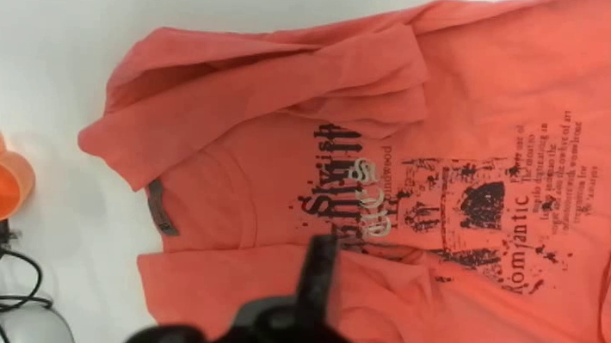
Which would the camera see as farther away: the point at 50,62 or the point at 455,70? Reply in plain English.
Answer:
It would be the point at 50,62.
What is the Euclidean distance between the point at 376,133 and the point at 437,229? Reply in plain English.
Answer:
About 4.2 inches apart.
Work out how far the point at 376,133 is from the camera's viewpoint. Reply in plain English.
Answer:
It's roughly 20.1 inches from the lens.
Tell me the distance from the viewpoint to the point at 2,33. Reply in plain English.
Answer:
It's 21.7 inches away.
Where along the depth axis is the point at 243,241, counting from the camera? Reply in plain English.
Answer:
Depth: 23.4 inches.
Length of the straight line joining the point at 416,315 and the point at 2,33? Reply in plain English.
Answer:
I get 16.7 inches.
